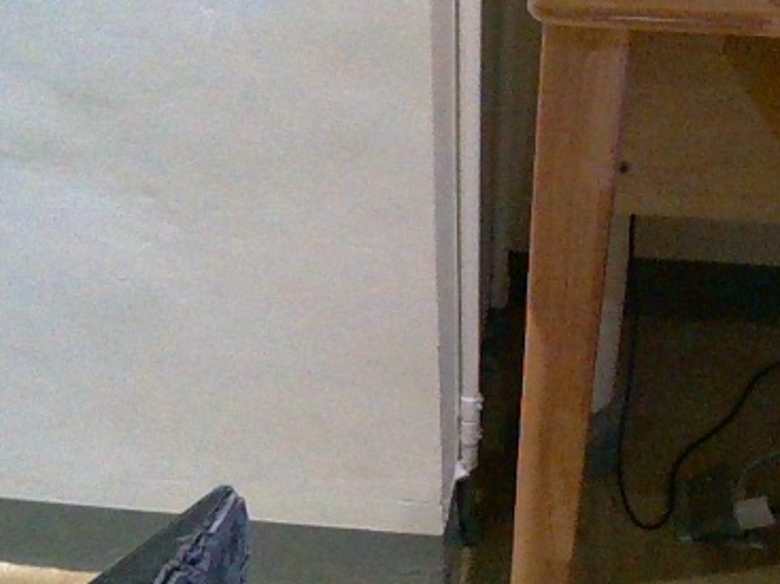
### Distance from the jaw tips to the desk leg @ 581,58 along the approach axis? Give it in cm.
I'd say 30 centimeters.

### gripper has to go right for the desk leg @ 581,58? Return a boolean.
True

